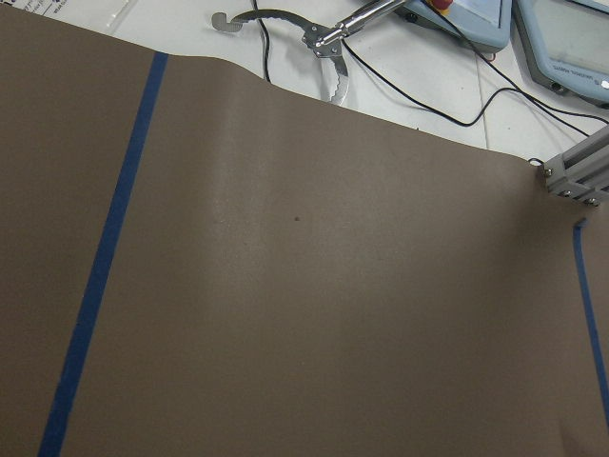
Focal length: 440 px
Is it more than 300 mm from the camera to the spot at (558,49)? True or false?
true
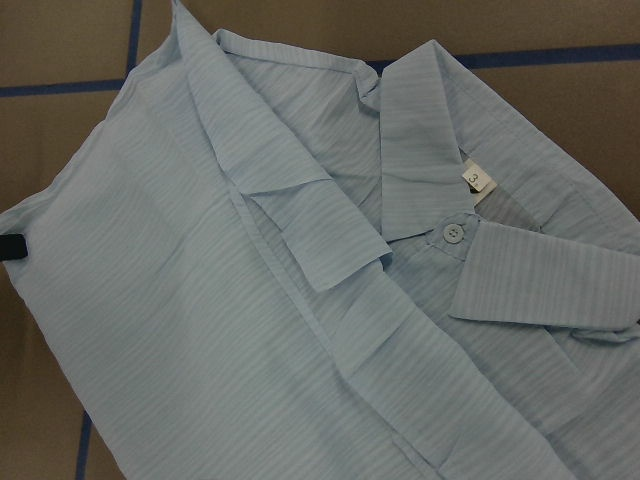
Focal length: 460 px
Is it more than 570 mm from the camera to the spot at (195,463)? True or false?
false
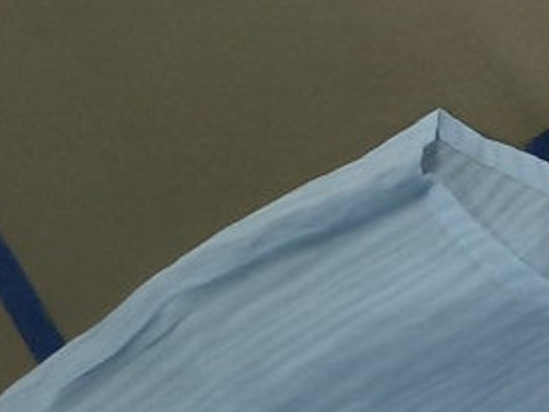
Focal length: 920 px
Is it more than 100 mm from the camera to the spot at (215,319)? True or false?
true
